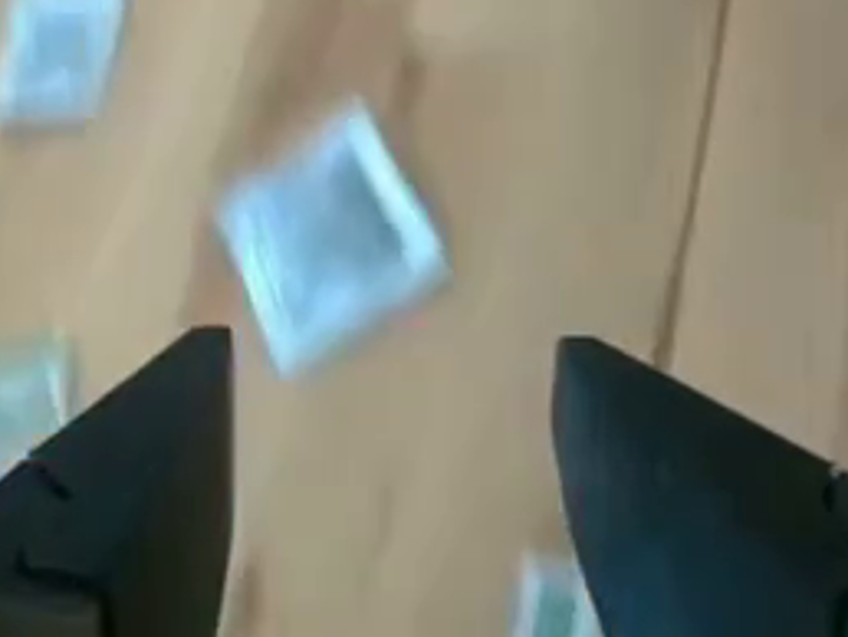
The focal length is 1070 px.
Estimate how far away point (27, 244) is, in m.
0.340
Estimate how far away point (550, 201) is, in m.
0.256
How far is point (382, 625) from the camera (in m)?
0.225
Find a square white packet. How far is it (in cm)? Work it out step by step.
Position in the image: (330, 231)
Edge pixels: (244, 284), (413, 189)
Size in the image = sqrt((413 - 244)^2 + (284 - 189)^2) = 194 px
Actual size ≈ 5.2 cm
Distance = focal length * actual size / size in the image = 1070 * 5.2 / 194 = 28.7 cm
